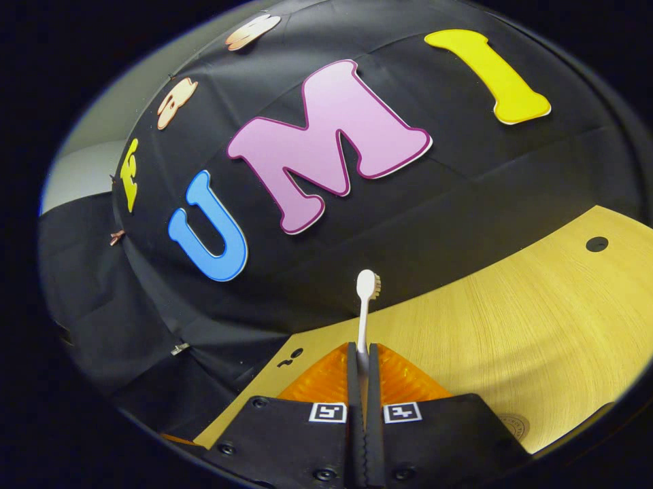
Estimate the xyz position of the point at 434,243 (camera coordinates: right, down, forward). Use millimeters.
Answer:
(224, -4, 417)

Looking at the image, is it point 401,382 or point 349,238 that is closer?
point 401,382

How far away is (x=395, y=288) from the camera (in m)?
0.51

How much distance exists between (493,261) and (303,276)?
1.539 ft

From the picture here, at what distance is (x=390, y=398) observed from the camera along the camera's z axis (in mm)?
69

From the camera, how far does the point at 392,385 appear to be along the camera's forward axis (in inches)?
3.13

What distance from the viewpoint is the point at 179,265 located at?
2.295ft

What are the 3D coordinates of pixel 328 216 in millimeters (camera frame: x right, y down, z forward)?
(4, -67, 455)

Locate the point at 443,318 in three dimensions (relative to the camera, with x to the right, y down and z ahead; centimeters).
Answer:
(22.2, 16.4, 35.7)

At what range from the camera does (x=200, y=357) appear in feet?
2.74

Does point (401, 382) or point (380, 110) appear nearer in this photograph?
point (401, 382)

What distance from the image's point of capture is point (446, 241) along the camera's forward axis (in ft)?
1.33

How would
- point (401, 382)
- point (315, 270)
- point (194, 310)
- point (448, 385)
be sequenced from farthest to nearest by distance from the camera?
point (194, 310) → point (315, 270) → point (448, 385) → point (401, 382)

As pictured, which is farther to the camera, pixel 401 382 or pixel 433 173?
pixel 433 173

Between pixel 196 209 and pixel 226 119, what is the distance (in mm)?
295

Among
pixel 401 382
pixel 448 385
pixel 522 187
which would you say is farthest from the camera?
pixel 522 187

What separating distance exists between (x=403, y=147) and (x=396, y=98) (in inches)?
4.60

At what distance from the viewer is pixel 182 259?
673 mm

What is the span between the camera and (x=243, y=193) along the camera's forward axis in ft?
1.58

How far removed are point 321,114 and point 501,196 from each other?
401 mm

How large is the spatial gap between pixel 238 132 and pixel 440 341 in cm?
63.7

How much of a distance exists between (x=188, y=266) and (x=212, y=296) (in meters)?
0.15

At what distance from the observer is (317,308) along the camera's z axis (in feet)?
1.99
